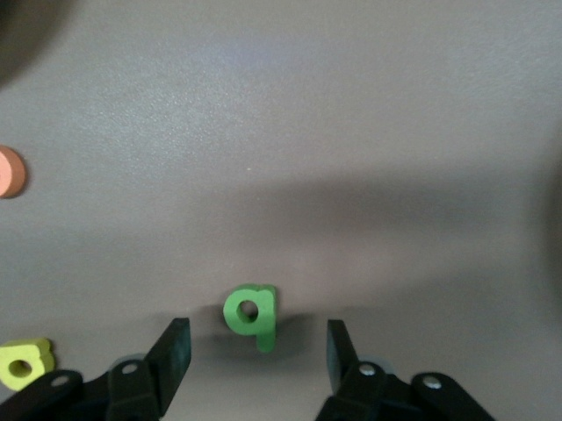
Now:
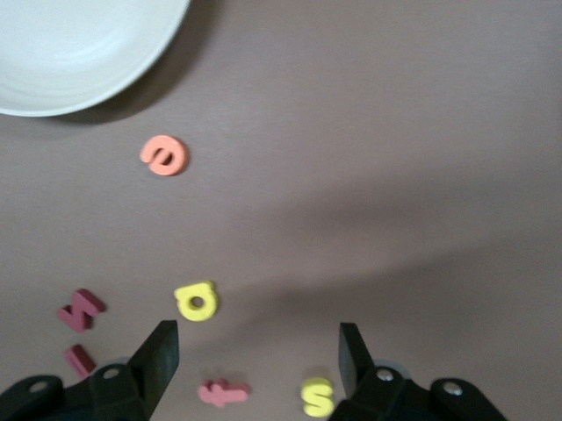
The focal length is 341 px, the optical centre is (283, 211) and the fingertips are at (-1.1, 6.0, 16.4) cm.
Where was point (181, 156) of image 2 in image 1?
[6, 176]
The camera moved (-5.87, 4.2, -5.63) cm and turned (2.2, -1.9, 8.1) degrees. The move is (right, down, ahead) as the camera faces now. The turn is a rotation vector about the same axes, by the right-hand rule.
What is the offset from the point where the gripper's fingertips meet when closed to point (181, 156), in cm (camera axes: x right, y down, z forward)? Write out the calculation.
Match in image 1: (6, 176)
Lens distortion: small
Corrected for the turn = (6, 176) rotated by (-2.2, 1.9, -8.1) degrees = (23, 227)
Disparity in x = 23 - 181 = -158 px
Pixels from centre = 23 - 283 = -260 px
Depth = (focal length · move right - pixels from centre · move ahead) / disparity = (341 · (-5.87) - (-260) · (-5.63)) / (-158) = (-2001.67 - 1463.8) / (-158) = -3465.47 / (-158) = 21.9 cm
Right of the camera = (x - centre x) · depth / focal length = (181 - 283) · 21.9 / 341 = -6.6 cm
Down from the camera = (y - centre y) · depth / focal length = (156 - 211) · 21.9 / 341 = -3.5 cm
From the fingertips = (right, down, depth) - fingertips = (-6.6, -3.5, 21.9) - (-1.1, 6.0, 16.4) = (-5.5, -9.5, 5.5) cm
Is that point where the fingertips would close? no
